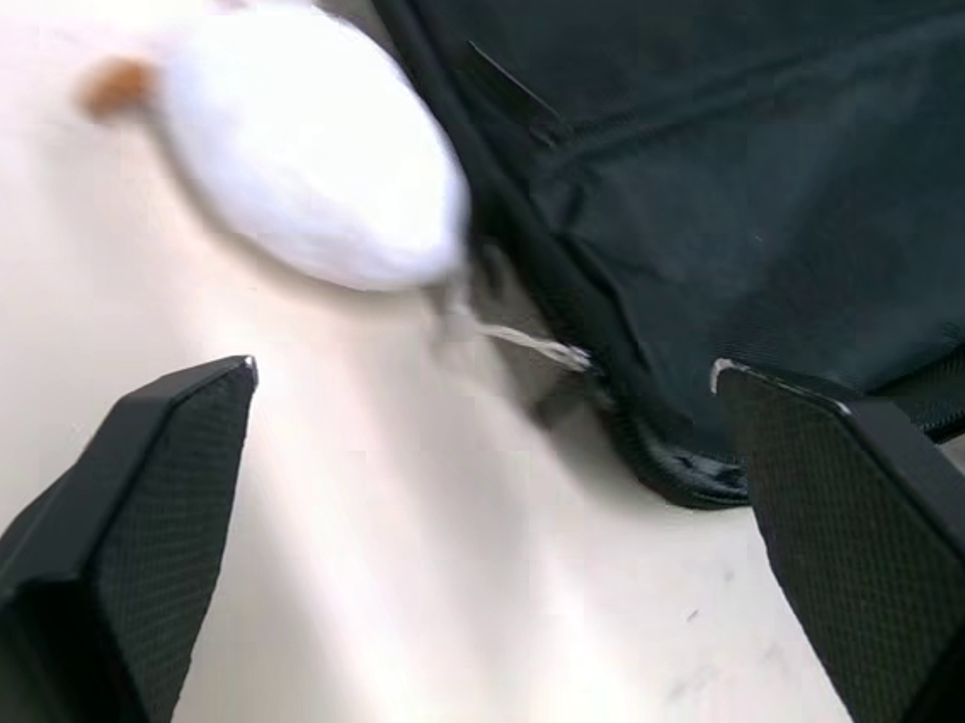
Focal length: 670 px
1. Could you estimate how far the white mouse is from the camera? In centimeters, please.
16.5 centimetres.
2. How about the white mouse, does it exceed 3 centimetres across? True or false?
True.
